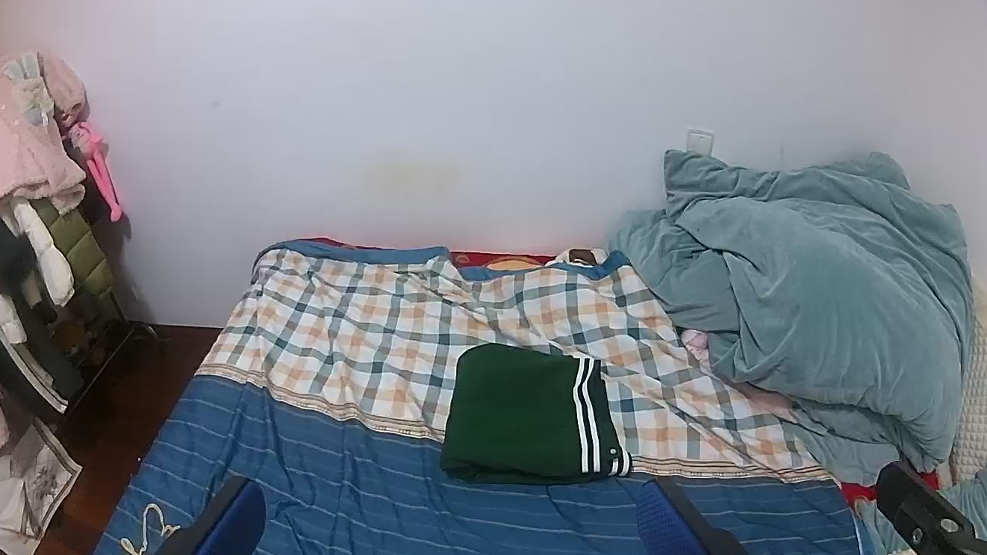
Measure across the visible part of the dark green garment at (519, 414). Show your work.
Real size ≈ 29.9 cm
Opposite edges: (449, 410), (612, 421)
Size in the image = √((612 - 449)² + (421 - 410)²) = 163 px
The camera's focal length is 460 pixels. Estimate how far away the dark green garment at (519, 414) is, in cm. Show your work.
Depth = focal length × real size / size in the image = 460 × 29.9 / 163 = 84.4 cm
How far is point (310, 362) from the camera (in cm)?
100.2
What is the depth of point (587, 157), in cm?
108.5
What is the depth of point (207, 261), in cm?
148.1
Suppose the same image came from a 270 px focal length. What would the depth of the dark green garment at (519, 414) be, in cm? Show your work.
Depth = focal length × real size / size in the image = 270 × 29.9 / 163 = 49.5 cm
